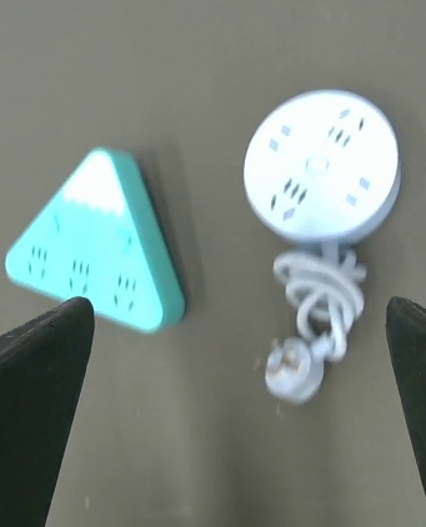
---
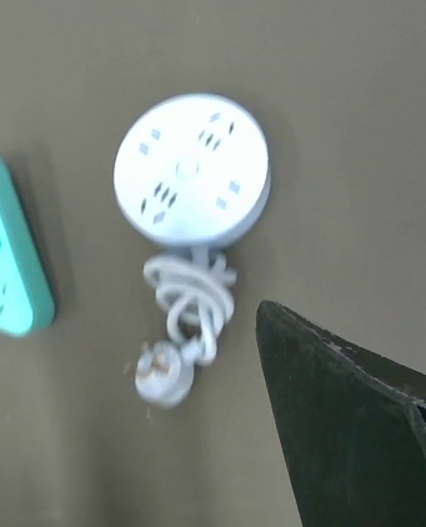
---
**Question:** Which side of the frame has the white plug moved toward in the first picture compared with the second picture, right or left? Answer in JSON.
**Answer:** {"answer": "right"}

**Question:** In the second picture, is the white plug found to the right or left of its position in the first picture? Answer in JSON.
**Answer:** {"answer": "left"}

